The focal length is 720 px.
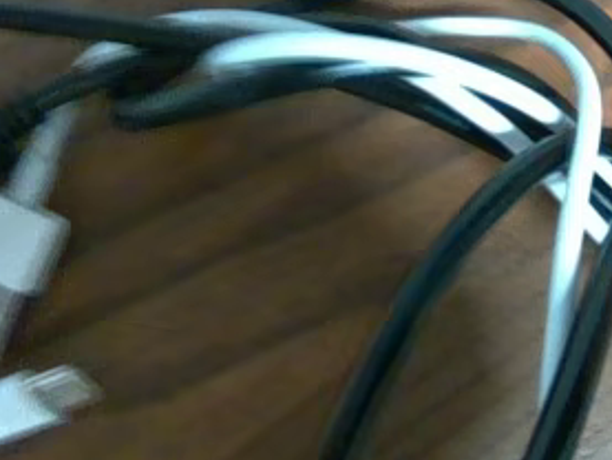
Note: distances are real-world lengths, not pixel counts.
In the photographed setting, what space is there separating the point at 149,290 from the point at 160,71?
38 mm

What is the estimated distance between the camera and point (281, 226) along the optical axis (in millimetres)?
134

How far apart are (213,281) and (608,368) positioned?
0.074 m

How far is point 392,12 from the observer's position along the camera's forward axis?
0.139 metres

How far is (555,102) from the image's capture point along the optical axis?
12.5 centimetres

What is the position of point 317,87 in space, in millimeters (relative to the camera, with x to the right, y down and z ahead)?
(3, -24, 128)

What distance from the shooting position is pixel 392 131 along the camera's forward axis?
0.135m

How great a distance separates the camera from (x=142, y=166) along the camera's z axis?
0.138 meters

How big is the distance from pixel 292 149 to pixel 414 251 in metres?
0.029

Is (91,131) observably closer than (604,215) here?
No

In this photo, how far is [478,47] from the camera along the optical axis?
13.6cm

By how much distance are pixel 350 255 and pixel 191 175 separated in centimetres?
3.1

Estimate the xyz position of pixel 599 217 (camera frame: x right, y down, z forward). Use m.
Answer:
(0.050, -0.002, 0.116)

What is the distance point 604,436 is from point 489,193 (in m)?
0.050

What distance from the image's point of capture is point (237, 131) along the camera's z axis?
13.7cm

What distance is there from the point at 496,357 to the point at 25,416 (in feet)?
0.263

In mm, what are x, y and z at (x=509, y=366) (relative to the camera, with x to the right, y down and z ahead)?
(37, 25, 126)

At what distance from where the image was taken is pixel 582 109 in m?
0.118

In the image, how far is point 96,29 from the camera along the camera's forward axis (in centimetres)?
13.5
